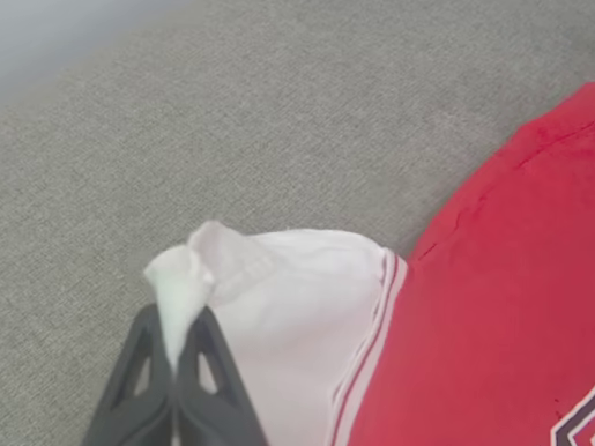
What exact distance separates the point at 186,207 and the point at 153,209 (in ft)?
0.058

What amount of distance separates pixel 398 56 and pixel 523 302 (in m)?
0.180

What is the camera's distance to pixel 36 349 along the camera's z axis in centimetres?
23.7

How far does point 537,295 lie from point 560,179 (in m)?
0.075

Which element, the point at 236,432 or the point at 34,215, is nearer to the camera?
the point at 236,432

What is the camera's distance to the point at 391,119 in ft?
1.145

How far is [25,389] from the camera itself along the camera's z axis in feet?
0.739

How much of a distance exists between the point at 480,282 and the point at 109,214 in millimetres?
187

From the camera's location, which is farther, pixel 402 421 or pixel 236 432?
pixel 402 421

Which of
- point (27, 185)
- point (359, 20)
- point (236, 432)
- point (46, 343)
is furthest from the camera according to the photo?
point (359, 20)

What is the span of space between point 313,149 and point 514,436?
0.175 m

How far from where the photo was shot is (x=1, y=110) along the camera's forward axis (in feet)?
1.111

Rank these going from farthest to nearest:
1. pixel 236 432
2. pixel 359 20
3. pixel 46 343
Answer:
1. pixel 359 20
2. pixel 46 343
3. pixel 236 432

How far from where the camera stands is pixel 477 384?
26.0cm

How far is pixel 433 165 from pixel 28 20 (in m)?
0.379

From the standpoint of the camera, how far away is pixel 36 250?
26.8cm

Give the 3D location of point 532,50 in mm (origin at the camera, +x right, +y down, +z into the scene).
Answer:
(149, -111, 406)

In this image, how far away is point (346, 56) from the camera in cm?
38.2

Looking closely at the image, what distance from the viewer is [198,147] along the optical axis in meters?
0.320

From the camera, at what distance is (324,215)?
0.301 metres

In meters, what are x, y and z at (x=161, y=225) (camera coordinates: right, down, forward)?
(-0.069, 0.001, 0.285)

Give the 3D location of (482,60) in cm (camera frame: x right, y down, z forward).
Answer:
(11.4, -10.2, 39.2)

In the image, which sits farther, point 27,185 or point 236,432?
point 27,185
